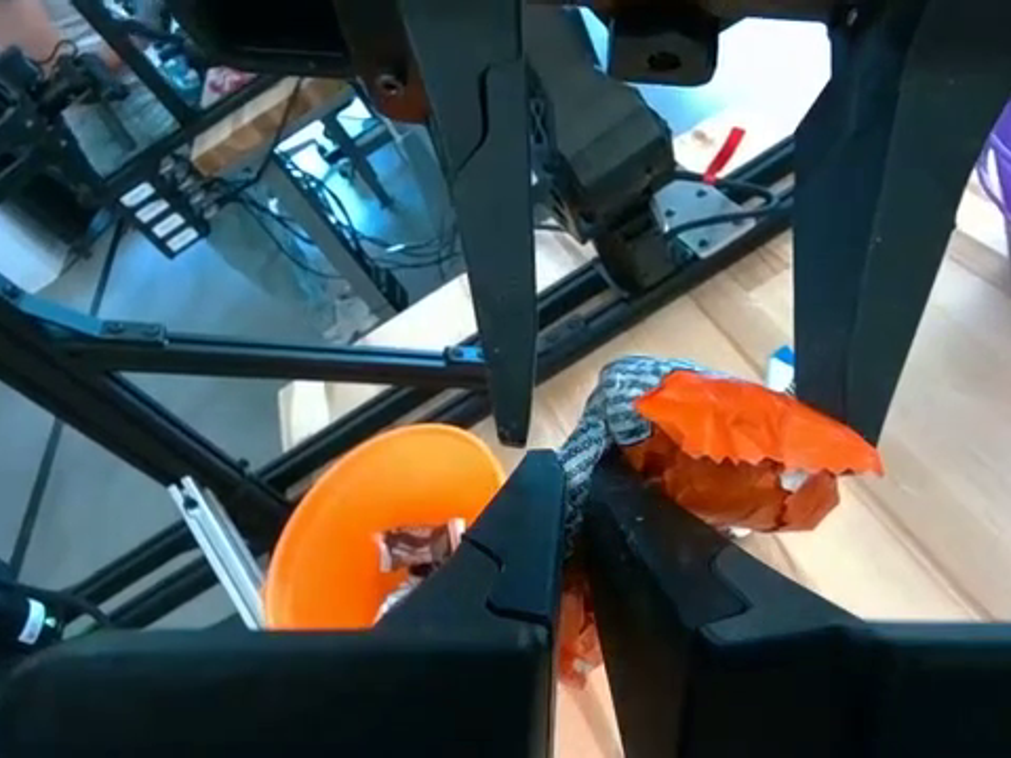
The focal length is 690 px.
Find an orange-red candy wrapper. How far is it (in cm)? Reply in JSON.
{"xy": [721, 441], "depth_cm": 9.2}
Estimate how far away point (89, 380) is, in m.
0.415
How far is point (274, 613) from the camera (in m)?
0.359
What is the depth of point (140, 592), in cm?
58.7
